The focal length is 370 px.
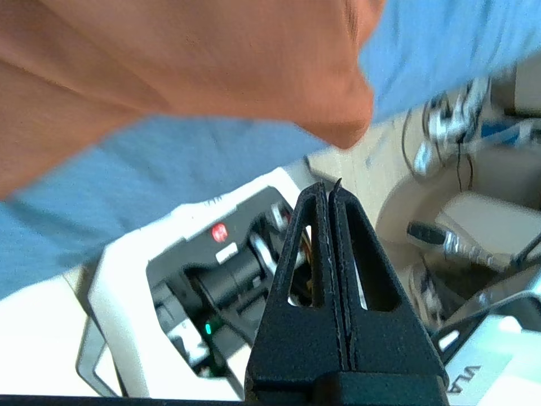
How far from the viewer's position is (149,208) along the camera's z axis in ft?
0.803

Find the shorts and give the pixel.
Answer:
[159, 56]

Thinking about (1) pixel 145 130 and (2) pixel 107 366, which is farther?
(2) pixel 107 366

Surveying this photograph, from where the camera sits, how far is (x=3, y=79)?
0.511 feet

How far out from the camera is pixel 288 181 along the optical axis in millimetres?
680

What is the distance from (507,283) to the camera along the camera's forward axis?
0.355 meters

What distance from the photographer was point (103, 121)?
183mm

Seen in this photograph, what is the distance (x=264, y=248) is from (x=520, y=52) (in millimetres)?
482

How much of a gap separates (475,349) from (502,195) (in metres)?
1.104

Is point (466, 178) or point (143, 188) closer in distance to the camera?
point (143, 188)

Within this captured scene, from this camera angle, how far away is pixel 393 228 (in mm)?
1213

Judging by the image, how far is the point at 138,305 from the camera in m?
0.551

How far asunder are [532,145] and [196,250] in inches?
45.68

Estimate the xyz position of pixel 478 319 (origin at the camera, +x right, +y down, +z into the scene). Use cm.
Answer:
(20.0, 11.1, 33.5)

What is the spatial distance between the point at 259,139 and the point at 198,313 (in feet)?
1.590

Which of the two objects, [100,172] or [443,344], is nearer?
[100,172]

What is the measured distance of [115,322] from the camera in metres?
0.544

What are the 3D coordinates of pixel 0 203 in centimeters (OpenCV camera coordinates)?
(-12.6, 0.0, 18.0)
